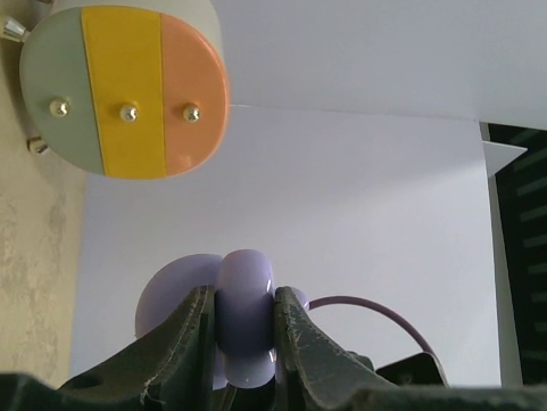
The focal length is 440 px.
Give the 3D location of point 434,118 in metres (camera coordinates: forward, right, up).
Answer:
(1.109, 0.402, 0.214)

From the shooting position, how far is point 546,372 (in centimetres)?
227.9

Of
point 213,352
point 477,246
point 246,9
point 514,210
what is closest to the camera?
point 213,352

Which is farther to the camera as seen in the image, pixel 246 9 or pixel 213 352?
pixel 246 9

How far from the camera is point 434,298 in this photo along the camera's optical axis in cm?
101.0

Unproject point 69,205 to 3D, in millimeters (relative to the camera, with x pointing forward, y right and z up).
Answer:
(764, -355, 0)

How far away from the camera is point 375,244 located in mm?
1011

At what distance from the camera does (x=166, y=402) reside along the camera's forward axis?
73 mm

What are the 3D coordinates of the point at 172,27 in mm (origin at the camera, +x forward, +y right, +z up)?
(476, -108, 189)

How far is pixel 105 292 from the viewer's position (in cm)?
83.8

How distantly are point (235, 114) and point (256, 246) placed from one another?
0.305m

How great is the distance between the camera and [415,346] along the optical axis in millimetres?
965

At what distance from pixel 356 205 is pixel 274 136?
0.807ft

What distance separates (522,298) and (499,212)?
532mm

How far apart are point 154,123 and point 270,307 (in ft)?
1.480

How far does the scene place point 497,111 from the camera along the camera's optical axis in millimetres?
1070

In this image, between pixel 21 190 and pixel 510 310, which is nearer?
pixel 21 190

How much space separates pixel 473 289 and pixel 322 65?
0.619 meters

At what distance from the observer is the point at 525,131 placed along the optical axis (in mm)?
2448

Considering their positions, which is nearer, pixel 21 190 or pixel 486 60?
pixel 21 190

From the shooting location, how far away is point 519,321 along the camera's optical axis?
8.154ft

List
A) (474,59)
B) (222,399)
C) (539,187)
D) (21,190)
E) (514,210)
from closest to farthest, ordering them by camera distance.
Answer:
(222,399), (21,190), (474,59), (539,187), (514,210)

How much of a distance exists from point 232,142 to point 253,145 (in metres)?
0.047
